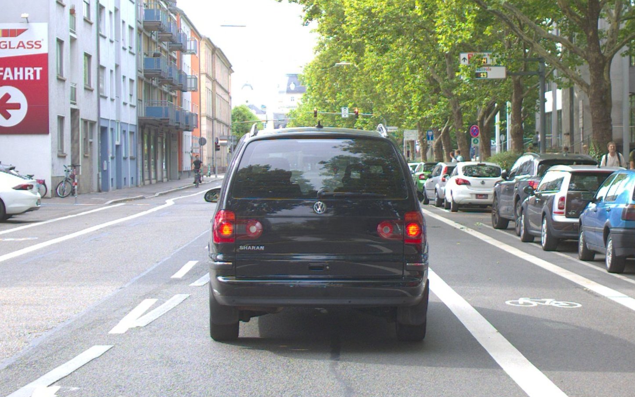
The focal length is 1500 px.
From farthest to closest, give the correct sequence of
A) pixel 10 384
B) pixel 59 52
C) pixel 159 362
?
pixel 59 52 > pixel 159 362 > pixel 10 384

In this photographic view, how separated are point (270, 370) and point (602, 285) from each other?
8.30m

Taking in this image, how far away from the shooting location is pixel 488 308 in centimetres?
1486

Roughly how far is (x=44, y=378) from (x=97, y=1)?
53675mm

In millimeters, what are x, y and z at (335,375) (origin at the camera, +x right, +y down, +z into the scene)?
(121, 1205, 10315)

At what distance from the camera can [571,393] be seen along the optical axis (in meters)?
9.82

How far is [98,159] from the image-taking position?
62860mm

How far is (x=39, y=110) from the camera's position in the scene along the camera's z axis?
2159 inches

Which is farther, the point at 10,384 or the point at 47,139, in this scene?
the point at 47,139

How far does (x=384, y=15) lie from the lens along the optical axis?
6048cm

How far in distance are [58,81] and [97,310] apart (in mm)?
41373

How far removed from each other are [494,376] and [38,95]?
46.0m

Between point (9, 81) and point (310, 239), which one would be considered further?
point (9, 81)

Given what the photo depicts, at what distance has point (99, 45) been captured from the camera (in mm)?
63274

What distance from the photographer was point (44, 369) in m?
10.4

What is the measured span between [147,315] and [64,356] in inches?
117

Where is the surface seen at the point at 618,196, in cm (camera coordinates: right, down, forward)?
(421, -3, 2105)

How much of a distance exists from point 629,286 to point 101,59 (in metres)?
49.6

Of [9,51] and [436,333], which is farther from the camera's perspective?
[9,51]

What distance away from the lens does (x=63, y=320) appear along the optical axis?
13.7 metres

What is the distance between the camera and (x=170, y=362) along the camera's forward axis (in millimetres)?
10979

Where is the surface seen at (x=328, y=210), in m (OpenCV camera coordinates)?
(0.08, 0.09, 10.97)

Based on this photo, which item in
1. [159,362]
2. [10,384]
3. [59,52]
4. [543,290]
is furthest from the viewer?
[59,52]
